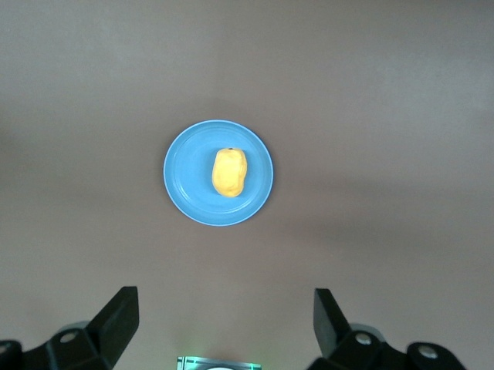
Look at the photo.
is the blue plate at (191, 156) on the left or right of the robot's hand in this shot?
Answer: left
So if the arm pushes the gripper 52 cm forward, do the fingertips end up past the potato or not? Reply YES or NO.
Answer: YES
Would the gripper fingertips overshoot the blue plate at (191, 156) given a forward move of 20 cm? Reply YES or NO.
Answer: NO
